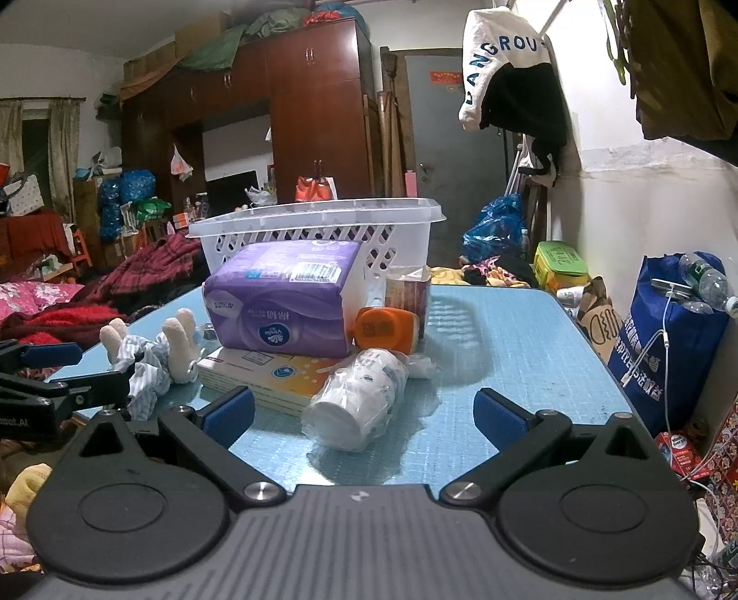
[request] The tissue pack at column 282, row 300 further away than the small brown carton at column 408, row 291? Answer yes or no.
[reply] No
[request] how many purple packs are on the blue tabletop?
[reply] just one
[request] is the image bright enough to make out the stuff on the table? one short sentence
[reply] Yes, the room is a bit dim but the items on the table are clearly visible.
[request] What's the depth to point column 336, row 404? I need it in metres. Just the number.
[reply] 0.19
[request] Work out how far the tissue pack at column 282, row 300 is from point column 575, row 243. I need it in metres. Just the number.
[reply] 1.35
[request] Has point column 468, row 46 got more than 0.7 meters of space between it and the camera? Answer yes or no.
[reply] Yes
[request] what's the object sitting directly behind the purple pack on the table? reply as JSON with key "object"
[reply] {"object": "clear plastic basket"}
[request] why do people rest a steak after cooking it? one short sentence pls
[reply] Resting lets the juices redistribute so less runs out when you cut it.
